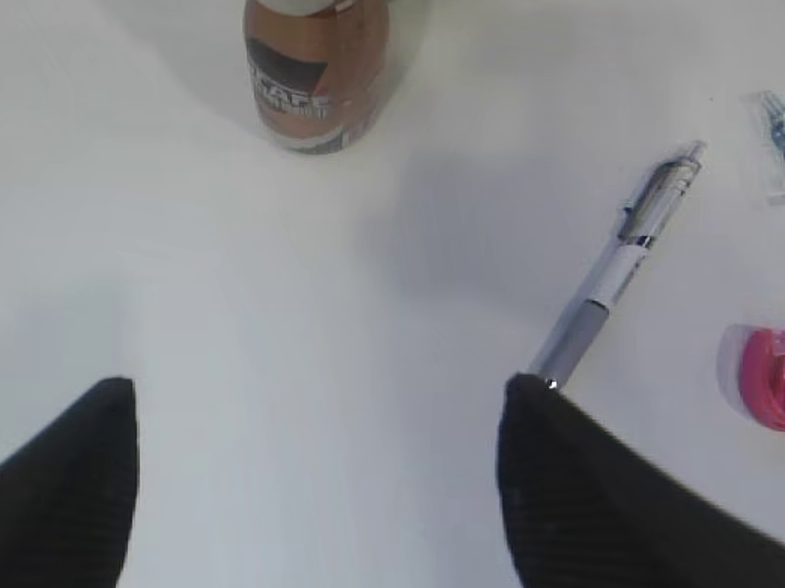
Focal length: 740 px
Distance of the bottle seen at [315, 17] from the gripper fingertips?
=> Approximately 169mm
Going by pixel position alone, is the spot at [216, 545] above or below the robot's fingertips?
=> Below
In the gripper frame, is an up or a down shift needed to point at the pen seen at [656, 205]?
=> Down
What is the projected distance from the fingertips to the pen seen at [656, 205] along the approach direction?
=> Approximately 217mm
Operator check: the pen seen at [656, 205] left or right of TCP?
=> Right
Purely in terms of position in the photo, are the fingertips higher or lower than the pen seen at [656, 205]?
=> Lower
